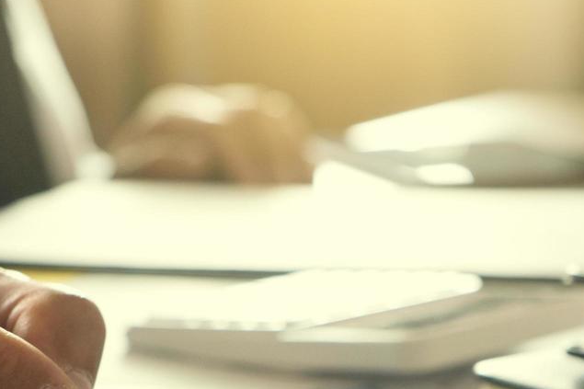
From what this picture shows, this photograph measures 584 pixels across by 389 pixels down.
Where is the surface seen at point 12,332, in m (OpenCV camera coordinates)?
(-0.09, 0.05, 0.42)

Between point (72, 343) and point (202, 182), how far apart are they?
81 cm

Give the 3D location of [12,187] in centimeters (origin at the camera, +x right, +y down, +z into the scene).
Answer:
(-24, -1, 107)

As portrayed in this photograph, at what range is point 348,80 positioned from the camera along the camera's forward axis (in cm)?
273

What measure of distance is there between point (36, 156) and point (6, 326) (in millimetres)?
699

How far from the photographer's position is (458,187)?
104 cm

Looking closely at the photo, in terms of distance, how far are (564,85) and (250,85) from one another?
0.75 metres

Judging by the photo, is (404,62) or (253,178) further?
(404,62)

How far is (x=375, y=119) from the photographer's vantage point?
2684 mm

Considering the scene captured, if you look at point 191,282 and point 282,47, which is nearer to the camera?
point 191,282

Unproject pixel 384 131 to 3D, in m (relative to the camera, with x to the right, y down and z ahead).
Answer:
(0.11, -0.07, 1.43)

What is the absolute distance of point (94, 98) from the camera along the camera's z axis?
2.92 meters

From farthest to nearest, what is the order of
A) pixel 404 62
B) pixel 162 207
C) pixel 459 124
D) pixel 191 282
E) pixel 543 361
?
pixel 404 62
pixel 459 124
pixel 162 207
pixel 191 282
pixel 543 361

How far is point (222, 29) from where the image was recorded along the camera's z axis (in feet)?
9.22

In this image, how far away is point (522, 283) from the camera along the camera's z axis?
0.69m

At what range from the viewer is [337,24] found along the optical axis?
2724mm

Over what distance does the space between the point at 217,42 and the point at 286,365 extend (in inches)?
88.2

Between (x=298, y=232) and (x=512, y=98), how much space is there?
3.45 ft

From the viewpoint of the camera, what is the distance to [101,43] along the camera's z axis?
2902 mm

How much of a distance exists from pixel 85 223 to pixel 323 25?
6.25ft

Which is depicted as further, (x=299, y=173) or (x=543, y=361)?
(x=299, y=173)

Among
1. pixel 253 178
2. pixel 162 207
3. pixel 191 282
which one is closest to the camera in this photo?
pixel 191 282

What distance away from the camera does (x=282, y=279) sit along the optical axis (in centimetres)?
70
